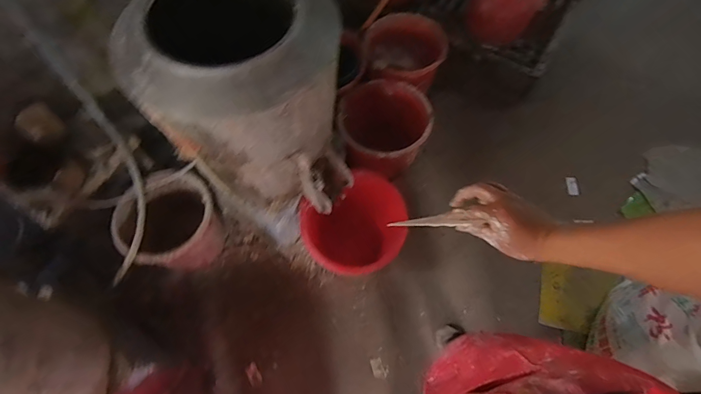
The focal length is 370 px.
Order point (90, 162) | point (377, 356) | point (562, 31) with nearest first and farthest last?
point (90, 162)
point (377, 356)
point (562, 31)

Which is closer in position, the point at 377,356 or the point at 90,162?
the point at 90,162

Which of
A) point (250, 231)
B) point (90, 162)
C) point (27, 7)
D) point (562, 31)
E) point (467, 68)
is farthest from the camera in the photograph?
point (562, 31)

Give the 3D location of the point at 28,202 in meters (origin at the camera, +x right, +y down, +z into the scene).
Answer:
(-0.922, 0.015, 1.063)

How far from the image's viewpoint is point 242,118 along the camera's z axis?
714 millimetres

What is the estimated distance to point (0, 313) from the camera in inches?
26.44

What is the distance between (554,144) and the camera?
67.70 inches

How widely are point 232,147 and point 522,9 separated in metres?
1.454

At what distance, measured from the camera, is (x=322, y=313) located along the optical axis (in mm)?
1388

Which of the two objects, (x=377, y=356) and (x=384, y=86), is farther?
(x=384, y=86)

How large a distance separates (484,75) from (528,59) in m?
0.202

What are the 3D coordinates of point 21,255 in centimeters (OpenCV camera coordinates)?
(-107.9, 19.1, 122.0)

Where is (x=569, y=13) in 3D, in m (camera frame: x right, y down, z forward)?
(1.115, -0.931, 1.889)

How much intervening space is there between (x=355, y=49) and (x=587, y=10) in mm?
1333

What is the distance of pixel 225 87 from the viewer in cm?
67.3

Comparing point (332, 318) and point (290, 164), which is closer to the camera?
point (290, 164)

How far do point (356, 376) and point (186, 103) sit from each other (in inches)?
41.13

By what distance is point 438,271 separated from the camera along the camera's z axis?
1.434 meters

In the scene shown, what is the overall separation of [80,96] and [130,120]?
0.577ft

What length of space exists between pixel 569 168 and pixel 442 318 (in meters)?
0.953

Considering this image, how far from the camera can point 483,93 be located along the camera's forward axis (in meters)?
1.781

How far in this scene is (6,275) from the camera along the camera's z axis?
1158mm

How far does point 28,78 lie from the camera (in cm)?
104.9
